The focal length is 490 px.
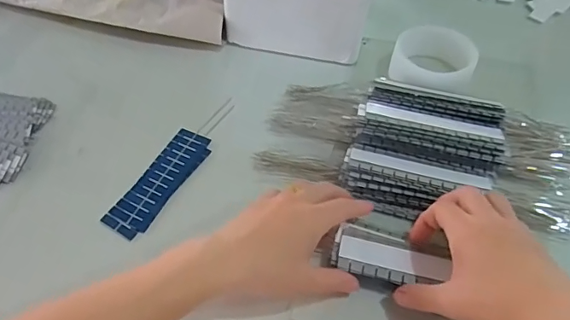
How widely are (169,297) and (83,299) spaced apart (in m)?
0.06

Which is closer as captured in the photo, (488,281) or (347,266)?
(488,281)

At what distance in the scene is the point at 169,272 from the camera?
12.15 inches

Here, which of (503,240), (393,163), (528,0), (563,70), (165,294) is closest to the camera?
(165,294)

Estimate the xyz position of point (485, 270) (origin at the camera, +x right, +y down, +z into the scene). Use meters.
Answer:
(0.133, 0.074, 0.337)

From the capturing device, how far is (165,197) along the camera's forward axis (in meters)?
0.47

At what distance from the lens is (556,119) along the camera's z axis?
1.870ft

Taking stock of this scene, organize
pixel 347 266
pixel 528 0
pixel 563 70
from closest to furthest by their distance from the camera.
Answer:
pixel 347 266
pixel 563 70
pixel 528 0

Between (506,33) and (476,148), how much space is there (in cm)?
27.1

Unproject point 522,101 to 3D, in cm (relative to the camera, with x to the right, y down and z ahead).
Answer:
(27.1, -6.8, 58.0)

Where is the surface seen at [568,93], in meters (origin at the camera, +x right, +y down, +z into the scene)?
(0.333, -0.079, 0.601)

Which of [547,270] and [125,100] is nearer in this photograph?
[547,270]

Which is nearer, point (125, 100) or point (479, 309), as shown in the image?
point (479, 309)

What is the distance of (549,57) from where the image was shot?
629mm

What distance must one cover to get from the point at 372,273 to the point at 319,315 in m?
0.06

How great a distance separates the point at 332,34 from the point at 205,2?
7.06 inches

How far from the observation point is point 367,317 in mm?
409

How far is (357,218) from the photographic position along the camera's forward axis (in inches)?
17.20

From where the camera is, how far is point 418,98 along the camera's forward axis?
20.05 inches

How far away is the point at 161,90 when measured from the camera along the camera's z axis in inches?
29.98

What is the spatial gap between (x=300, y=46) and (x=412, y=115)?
0.17 metres

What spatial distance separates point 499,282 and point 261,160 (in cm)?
24.7

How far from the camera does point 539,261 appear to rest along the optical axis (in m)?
0.33
